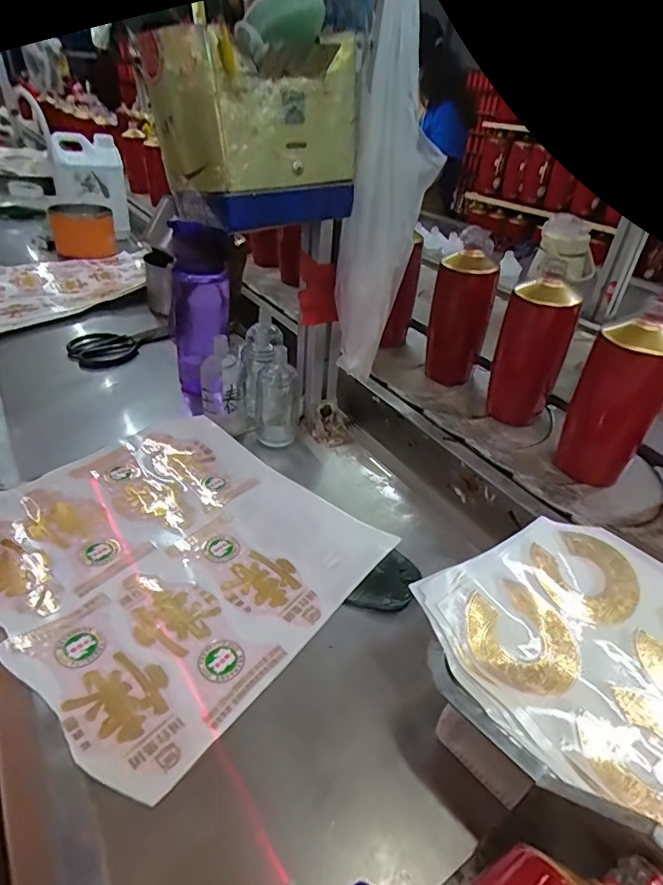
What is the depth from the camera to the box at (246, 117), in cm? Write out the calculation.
Opposite edges: (155, 127), (356, 127)
Physical size parallel to the image plane ≈ 18.1 cm
Apparent size = 356 − 155 = 201 px
Focal length ≈ 490 px
Depth = focal length × physical size / apparent size = 490 × 18.1 / 201 = 44.1 cm
